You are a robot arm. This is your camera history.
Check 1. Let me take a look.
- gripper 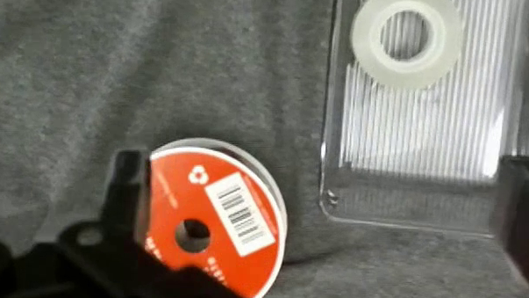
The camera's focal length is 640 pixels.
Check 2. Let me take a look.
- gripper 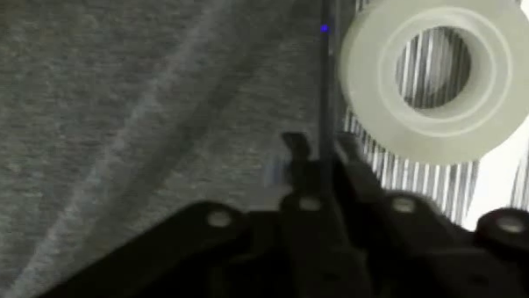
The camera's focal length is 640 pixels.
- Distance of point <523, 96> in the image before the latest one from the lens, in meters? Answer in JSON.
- {"value_m": 0.361}
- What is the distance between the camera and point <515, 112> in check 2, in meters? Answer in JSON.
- {"value_m": 0.205}
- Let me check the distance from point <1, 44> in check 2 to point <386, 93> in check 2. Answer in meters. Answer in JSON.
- {"value_m": 0.131}
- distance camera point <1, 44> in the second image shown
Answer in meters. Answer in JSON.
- {"value_m": 0.216}
